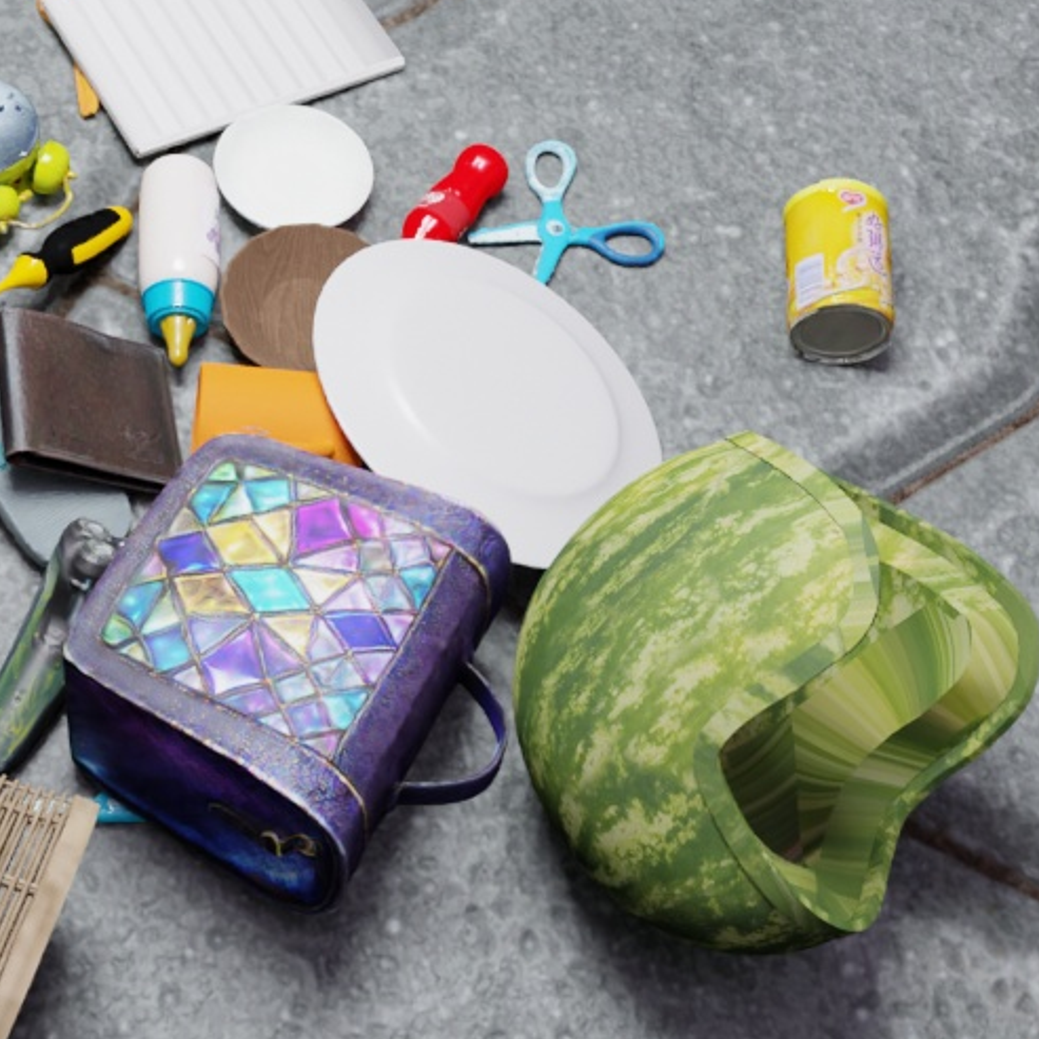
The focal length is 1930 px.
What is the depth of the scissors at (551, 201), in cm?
128.2
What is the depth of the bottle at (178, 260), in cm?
120.6
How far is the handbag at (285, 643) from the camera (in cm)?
102.5
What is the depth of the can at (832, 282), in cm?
125.4
